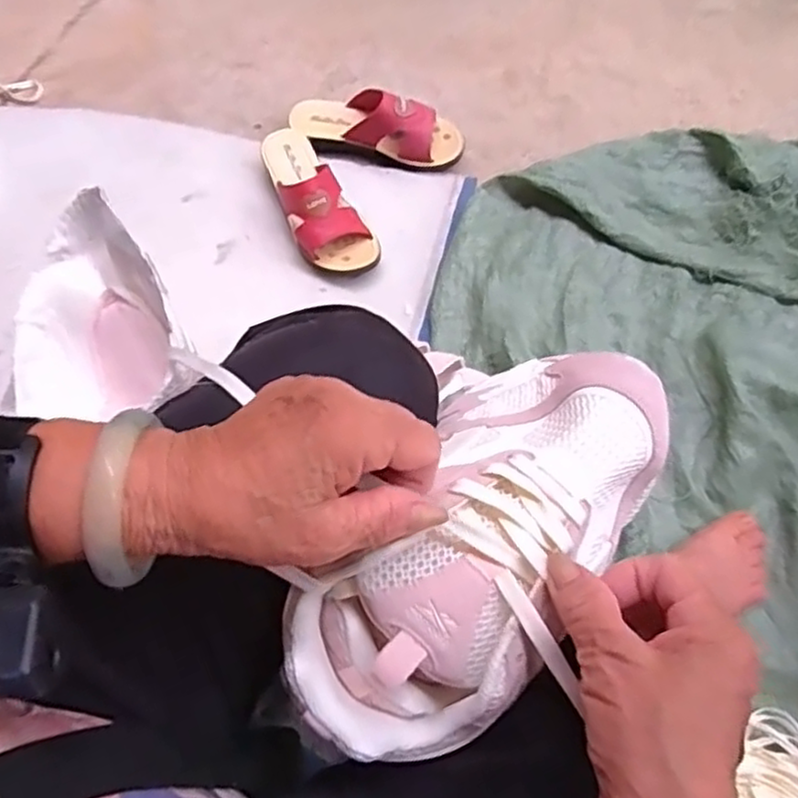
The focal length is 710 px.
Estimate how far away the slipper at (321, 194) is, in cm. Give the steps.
Edges: (267, 135), (359, 272)
Physical size across the line of sight ≈ 20.7 cm
Apparent size = √((359 - 267)² + (272 - 135)²) = 165 px
Distance = focal length · physical size / apparent size = 710 · 20.7 / 165 = 89.1 cm
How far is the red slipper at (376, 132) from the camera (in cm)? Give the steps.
Edges: (293, 106), (462, 152)
Physical size across the line of sight ≈ 23.0 cm
Apparent size = √((462 - 293)² + (152 - 106)²) = 175 px
Distance = focal length · physical size / apparent size = 710 · 23.0 / 175 = 93.3 cm
